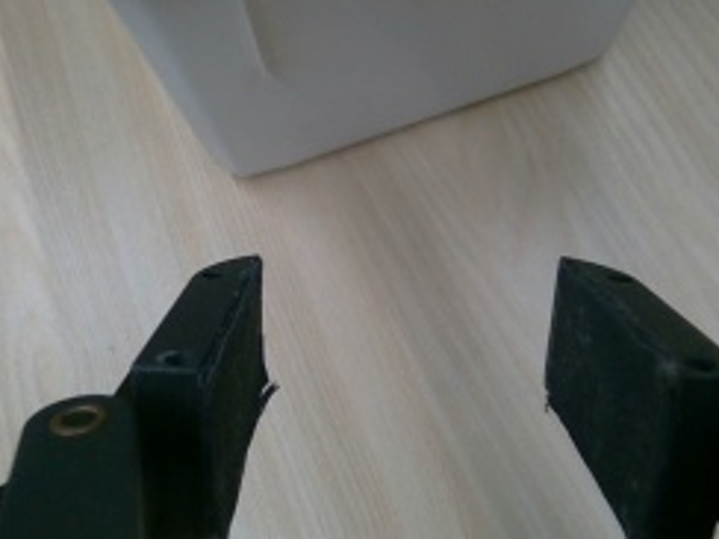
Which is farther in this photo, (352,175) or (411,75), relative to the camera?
(352,175)

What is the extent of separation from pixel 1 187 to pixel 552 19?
0.688 ft

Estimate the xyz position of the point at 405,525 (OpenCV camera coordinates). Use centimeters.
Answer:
(1.4, 7.9, 19.9)

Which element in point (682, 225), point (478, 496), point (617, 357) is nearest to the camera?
point (617, 357)

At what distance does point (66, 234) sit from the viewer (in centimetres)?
23.6

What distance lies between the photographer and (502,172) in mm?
234

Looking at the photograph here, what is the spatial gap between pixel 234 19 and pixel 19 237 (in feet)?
0.45

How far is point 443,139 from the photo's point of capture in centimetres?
23.9

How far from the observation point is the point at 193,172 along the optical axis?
9.47 inches

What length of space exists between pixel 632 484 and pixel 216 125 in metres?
0.15

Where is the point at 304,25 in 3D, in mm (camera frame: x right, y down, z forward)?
(-14, -63, 163)

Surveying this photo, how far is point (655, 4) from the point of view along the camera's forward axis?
0.827 ft

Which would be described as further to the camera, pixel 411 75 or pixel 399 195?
pixel 399 195

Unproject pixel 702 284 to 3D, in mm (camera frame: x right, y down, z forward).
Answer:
(115, 5, 217)

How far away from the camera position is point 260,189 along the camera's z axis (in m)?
0.24

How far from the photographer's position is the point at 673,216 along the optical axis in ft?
0.74

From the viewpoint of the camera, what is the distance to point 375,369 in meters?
0.21

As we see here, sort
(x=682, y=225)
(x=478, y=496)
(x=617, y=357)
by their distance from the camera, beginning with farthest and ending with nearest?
(x=682, y=225) → (x=478, y=496) → (x=617, y=357)

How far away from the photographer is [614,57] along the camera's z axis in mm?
245

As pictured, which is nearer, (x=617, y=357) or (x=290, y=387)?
(x=617, y=357)

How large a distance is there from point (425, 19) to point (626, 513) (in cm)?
14.2

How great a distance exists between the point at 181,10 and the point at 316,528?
0.15m

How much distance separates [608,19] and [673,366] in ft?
0.59
